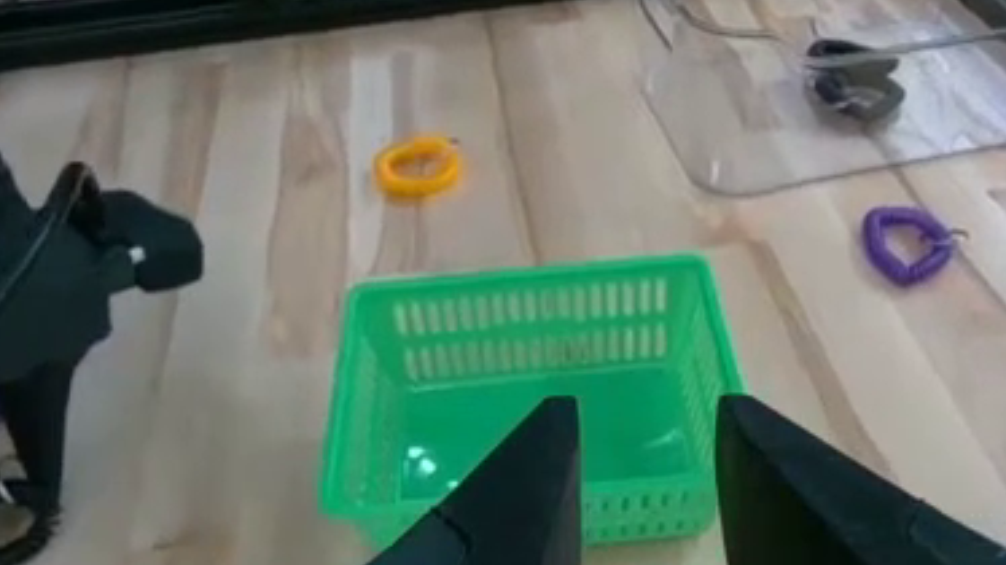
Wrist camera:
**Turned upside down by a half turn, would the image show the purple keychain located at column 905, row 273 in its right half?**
No.

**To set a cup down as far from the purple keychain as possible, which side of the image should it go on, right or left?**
Left.

